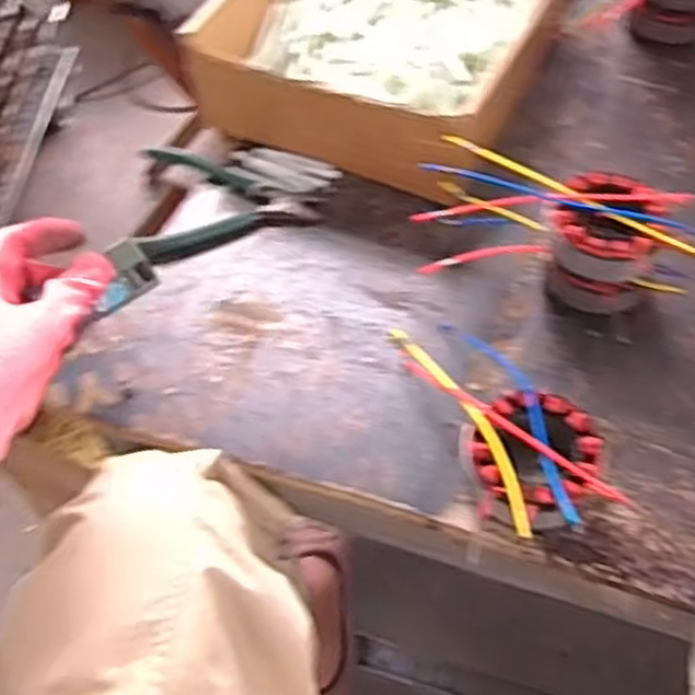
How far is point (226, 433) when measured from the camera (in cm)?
57.3

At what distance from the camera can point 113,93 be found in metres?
1.652

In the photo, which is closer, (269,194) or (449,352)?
(449,352)

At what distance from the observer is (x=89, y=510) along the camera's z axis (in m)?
0.495

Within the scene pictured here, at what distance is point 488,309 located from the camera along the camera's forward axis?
636 millimetres

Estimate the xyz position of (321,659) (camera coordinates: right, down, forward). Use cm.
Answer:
(-1.9, 29.6, 82.1)

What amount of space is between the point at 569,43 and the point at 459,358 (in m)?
0.421

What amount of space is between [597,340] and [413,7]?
357 millimetres

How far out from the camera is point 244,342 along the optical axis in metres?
0.619

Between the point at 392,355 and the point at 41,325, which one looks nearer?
the point at 41,325

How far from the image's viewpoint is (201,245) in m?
0.671

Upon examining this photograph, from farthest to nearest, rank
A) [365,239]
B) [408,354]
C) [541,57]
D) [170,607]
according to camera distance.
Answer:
1. [541,57]
2. [365,239]
3. [408,354]
4. [170,607]

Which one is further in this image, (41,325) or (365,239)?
(365,239)

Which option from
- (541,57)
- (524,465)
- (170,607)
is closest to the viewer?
(170,607)

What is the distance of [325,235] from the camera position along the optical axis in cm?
67.8

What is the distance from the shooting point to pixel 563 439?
1.714 ft

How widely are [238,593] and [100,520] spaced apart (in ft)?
0.278

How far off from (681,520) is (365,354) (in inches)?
9.58

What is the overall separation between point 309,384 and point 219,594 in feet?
0.534

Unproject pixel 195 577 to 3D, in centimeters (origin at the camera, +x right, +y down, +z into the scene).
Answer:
(-7.7, 12.3, 47.4)

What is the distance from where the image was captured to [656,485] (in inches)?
21.08

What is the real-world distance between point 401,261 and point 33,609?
0.337m

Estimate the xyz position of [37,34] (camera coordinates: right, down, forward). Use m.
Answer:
(-0.478, -0.498, 1.445)
